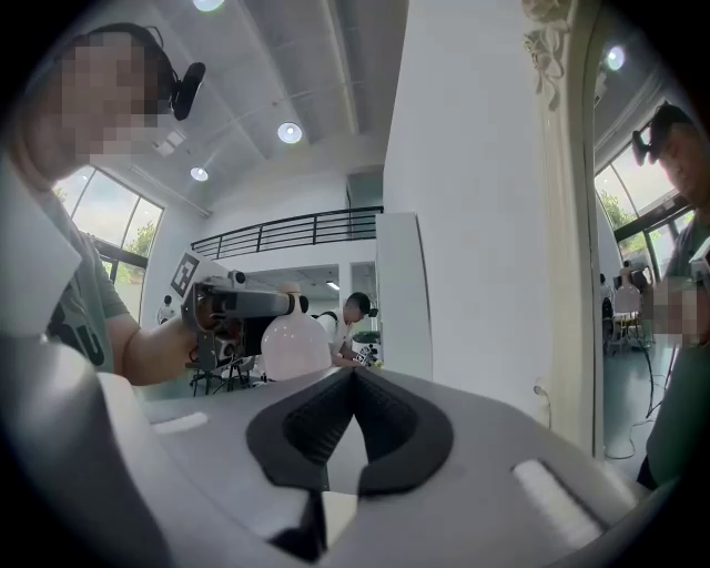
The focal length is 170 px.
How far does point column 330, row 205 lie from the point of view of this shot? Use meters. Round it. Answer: Point column 330, row 205 sits about 3.60 m away.
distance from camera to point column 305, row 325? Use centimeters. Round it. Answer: Point column 305, row 325 sits about 17 cm away.
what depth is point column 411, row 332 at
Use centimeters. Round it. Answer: I'd say 82 cm.
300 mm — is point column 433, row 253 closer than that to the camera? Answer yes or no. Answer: no
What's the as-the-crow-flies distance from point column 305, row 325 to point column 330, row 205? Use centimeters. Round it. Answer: About 393 cm, straight-line.
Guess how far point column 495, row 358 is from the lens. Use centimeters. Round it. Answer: Its depth is about 30 cm.
